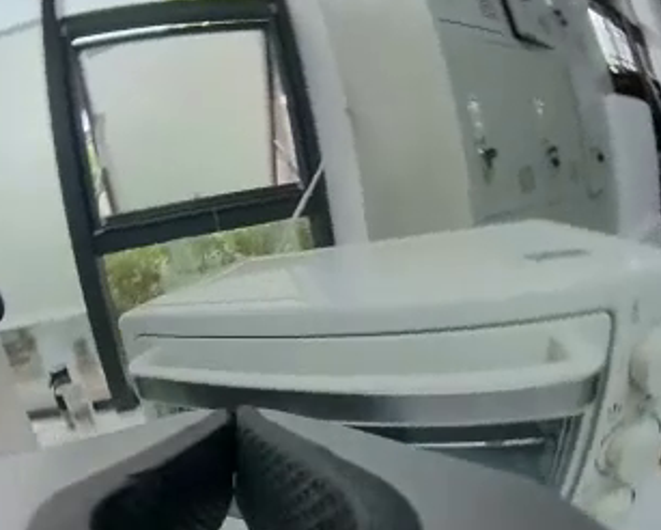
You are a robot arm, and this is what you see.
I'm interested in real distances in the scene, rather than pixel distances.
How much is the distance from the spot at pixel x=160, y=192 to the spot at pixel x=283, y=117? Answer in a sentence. The actual distance between the spot at pixel x=160, y=192 and the spot at pixel x=283, y=117 is close to 23.7 inches.
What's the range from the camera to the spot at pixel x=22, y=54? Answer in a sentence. The range from the camera to the spot at pixel x=22, y=54 is 28.3 inches.
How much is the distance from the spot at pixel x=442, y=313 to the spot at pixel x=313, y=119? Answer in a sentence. From the spot at pixel x=442, y=313 to the spot at pixel x=313, y=119 it is 46.5 inches.
